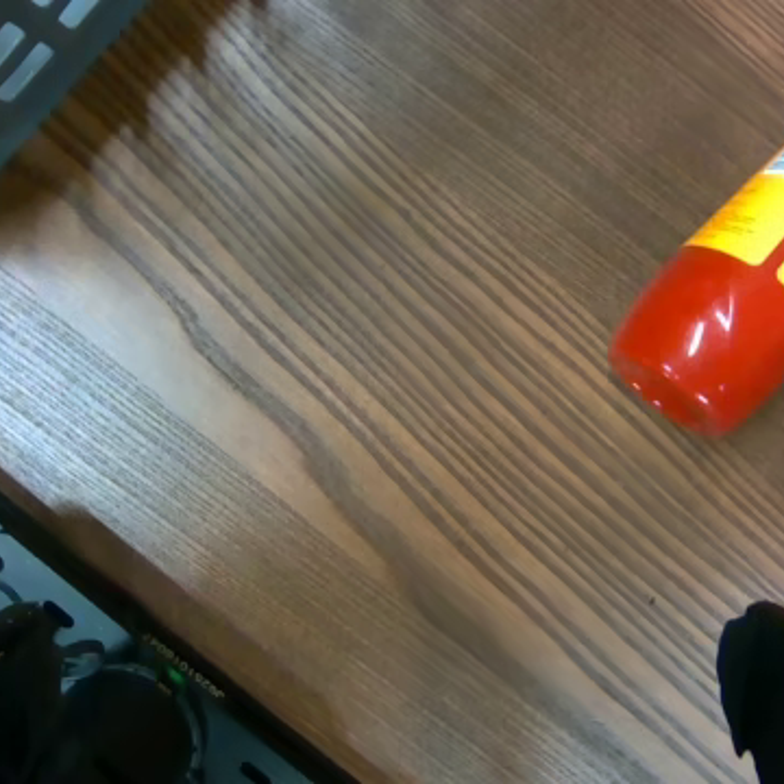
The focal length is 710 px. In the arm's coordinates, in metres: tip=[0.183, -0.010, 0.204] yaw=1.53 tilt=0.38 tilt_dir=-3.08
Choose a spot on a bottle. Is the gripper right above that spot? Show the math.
Bottle: at (730, 314)
Spot straight below the gripper: (419, 429)
Gap right in the image: about 0.111 m
Gap up in the image: about 0.050 m
Image right, in the arm's axes = (cos(yaw), sin(yaw)) = (cos(1.53), sin(1.53)) = (0.041, 0.999)
Image up, in the arm's axes = (-sin(yaw), cos(yaw)) = (-0.999, 0.041)
Move = gap right * image right + gap up * image up = 0.111 * (0.041, 0.999) + 0.050 * (-0.999, 0.041) = (-0.045, 0.113) m
Goal = tip + move = (0.183, -0.010) + (-0.045, 0.113) = (0.138, 0.103) m
Distance to move = sqrt((-0.045)^2 + 0.113^2) = 0.122 m
Lined up (within 0.02 m)? 0.122 >= 0.02, so no
